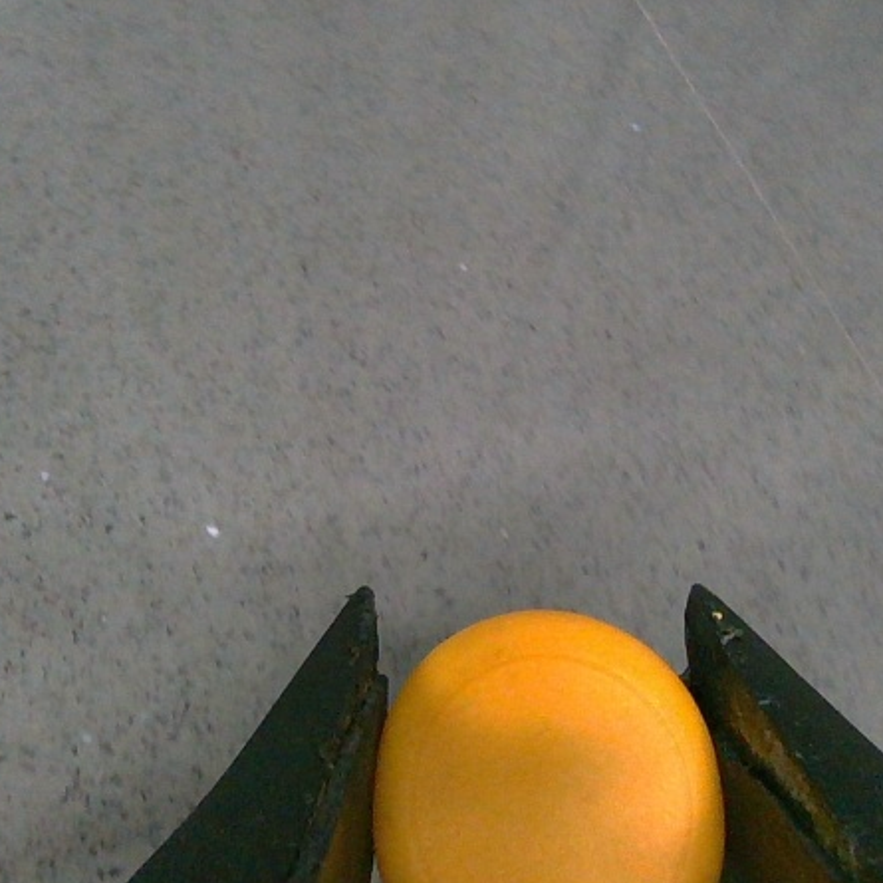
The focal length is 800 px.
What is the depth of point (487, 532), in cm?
26.5
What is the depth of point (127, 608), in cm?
23.5
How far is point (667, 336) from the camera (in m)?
0.322
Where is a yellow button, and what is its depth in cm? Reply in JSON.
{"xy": [546, 770], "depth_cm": 7.6}
